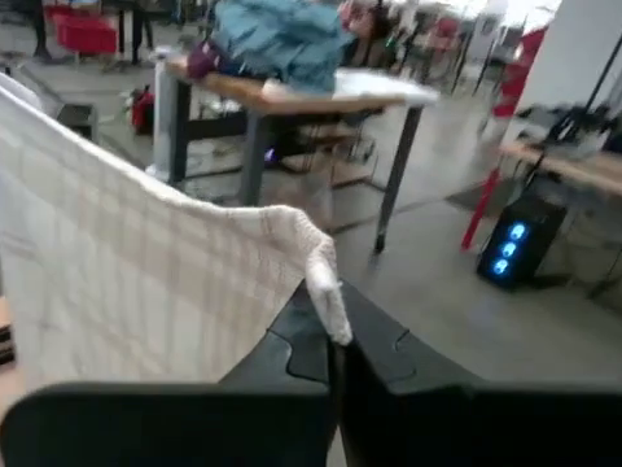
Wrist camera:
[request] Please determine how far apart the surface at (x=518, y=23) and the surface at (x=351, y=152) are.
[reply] approx. 4.23 metres
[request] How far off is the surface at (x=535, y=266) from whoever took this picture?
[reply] approx. 2.80 metres
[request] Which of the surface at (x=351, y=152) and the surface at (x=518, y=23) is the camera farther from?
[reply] the surface at (x=518, y=23)
